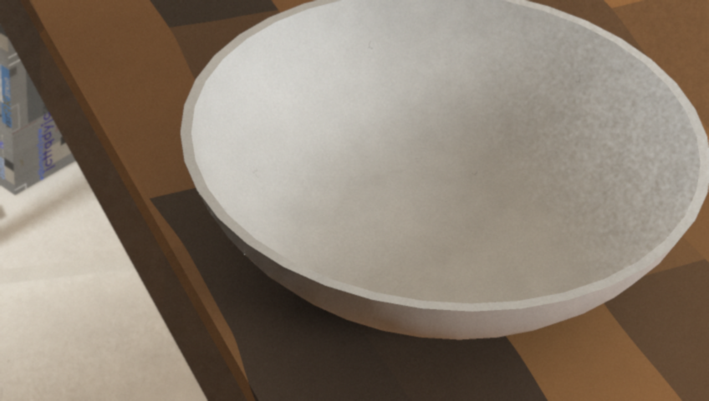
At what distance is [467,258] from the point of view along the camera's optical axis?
2.180 ft

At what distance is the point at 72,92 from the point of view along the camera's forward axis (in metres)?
0.726

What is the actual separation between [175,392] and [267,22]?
115.2cm

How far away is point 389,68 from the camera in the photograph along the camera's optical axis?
70.8 centimetres

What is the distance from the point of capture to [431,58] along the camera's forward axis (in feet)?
2.328

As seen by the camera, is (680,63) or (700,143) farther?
(680,63)

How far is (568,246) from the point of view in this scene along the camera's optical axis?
671mm

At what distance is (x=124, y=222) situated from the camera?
0.701 m

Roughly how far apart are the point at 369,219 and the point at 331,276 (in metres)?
0.029

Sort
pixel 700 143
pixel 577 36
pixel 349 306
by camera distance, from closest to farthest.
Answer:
pixel 349 306
pixel 700 143
pixel 577 36

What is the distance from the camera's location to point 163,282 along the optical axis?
67.6cm

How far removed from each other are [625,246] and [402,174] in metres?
0.075

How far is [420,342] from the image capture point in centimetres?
64.2

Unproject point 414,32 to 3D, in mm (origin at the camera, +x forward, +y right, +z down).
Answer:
(709, 18, -51)

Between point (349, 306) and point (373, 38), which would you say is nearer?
point (349, 306)

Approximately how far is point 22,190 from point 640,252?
1377 mm

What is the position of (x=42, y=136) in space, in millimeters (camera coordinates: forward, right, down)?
(1959, -263, -54)
